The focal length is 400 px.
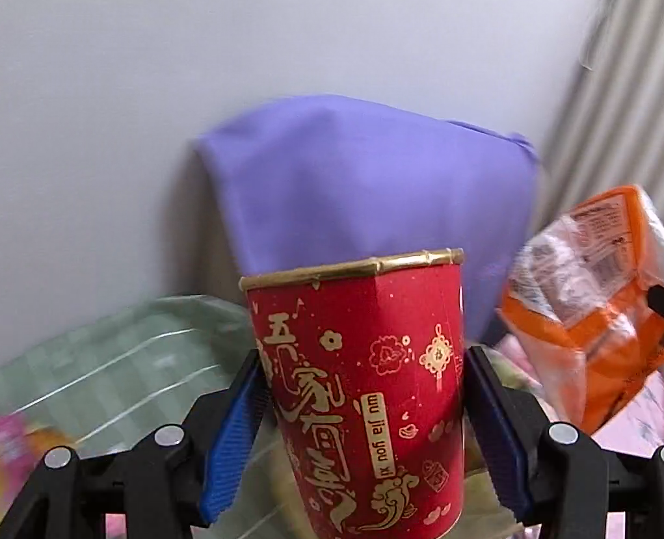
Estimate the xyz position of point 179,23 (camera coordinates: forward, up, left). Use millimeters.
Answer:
(240, 179, 116)

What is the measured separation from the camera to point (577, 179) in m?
1.711

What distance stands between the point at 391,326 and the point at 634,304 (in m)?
0.234

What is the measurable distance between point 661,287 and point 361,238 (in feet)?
0.907

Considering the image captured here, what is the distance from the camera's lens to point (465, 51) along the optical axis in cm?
58.8

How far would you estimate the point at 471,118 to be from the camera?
0.766 meters

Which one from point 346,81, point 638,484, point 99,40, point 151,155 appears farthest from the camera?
point 346,81

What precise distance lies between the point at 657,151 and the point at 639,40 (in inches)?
22.63

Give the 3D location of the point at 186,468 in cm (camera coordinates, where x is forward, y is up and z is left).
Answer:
(7.3, -4.2, 3.1)

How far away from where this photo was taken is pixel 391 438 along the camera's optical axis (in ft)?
0.326

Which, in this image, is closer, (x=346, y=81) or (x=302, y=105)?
(x=302, y=105)

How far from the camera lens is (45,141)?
0.213 metres

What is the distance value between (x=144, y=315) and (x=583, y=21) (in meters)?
1.748

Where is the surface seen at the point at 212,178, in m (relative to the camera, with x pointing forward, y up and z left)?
(0.357, 0.084, 0.112)

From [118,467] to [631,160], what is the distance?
2.134 m

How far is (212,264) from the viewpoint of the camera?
40.0 cm

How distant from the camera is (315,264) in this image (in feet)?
1.272

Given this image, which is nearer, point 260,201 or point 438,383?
point 438,383

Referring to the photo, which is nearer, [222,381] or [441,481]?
[441,481]

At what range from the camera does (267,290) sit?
0.103 m

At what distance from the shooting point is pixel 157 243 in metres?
0.347

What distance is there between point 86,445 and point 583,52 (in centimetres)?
227.9

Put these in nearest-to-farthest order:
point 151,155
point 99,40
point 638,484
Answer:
point 638,484
point 99,40
point 151,155
